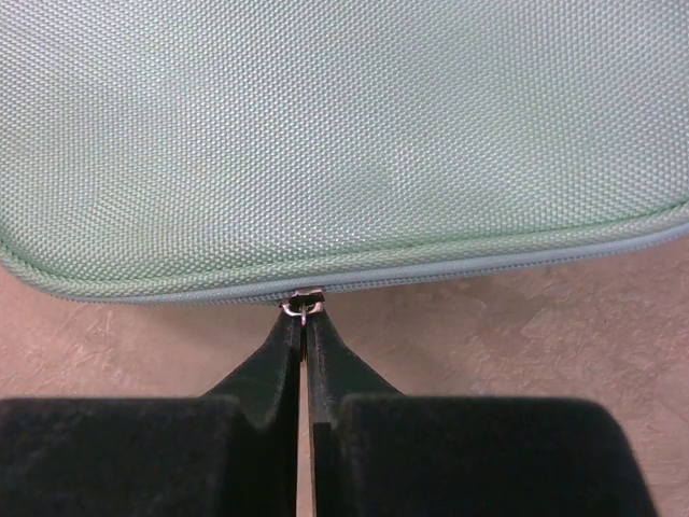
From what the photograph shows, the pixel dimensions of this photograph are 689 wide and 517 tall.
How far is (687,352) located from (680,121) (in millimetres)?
122

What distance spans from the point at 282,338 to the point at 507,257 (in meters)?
0.064

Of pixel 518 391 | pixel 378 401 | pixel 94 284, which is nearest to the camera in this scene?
pixel 378 401

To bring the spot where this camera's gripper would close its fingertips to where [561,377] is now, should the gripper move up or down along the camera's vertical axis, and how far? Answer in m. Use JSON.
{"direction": "down", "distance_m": 0.034}

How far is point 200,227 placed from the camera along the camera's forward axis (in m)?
0.125

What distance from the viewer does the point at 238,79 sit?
0.131 m

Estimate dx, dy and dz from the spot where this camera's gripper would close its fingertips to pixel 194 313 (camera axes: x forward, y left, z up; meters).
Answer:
(0.067, 0.058, -0.009)

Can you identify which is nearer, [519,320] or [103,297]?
[103,297]

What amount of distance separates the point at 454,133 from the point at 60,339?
20.3cm

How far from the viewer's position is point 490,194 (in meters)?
0.129

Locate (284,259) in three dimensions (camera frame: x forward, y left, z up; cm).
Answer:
(12.4, 1.6, 0.0)

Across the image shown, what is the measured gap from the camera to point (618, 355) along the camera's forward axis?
0.210 meters

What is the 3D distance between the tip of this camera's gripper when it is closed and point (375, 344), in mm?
73

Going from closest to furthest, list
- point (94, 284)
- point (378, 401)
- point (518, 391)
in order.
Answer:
point (378, 401)
point (94, 284)
point (518, 391)

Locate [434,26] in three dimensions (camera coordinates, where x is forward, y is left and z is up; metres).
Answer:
(0.136, -0.025, 0.066)

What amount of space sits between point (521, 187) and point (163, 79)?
0.104m

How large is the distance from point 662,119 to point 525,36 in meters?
0.043

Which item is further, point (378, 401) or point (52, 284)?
point (52, 284)

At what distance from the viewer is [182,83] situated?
0.130 meters

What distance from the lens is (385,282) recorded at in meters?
0.128

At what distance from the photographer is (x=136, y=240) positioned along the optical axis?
124 millimetres

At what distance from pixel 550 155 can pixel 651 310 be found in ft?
0.400

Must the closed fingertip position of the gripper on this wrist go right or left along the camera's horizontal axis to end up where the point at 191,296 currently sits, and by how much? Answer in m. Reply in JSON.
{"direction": "left", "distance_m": 0.028}

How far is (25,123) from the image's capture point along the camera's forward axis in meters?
0.129

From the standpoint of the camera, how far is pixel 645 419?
0.208m

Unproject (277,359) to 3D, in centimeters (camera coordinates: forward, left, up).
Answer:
(9.7, 1.4, -2.1)
